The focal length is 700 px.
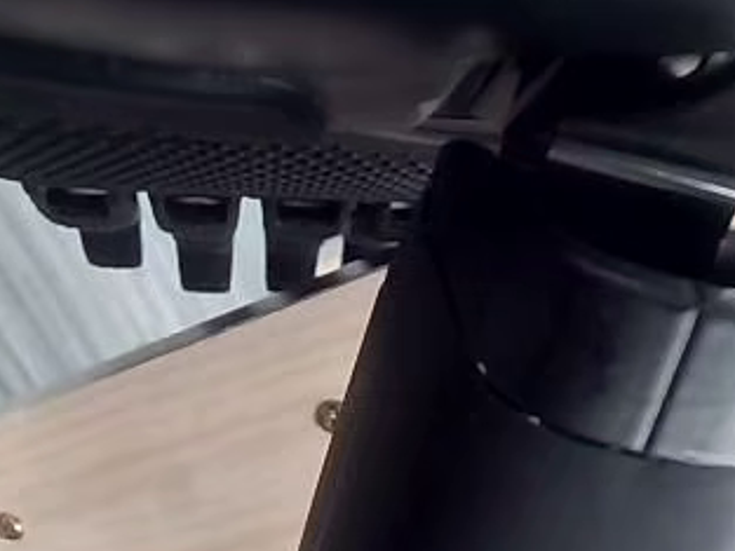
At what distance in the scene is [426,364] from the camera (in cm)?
4.6

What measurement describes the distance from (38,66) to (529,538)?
4.6cm

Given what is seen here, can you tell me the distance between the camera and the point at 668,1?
4.8cm

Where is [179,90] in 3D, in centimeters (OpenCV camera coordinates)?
(-1.4, -1.3, 5.5)

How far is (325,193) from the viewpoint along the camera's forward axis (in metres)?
0.09

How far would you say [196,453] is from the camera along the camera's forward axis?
0.550 feet

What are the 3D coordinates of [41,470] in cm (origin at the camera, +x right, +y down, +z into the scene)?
(-8.5, 5.0, 17.1)

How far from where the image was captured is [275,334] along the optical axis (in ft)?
0.52

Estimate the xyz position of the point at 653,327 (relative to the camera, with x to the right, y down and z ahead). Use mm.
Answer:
(17, 3, 44)

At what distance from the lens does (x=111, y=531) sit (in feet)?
0.58

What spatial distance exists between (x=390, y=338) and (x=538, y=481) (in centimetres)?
1.4

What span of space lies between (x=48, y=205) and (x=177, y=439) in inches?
3.36

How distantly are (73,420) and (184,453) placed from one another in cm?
2.9

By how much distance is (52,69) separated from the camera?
5.1 centimetres

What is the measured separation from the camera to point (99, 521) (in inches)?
6.90

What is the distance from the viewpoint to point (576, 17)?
0.05 m
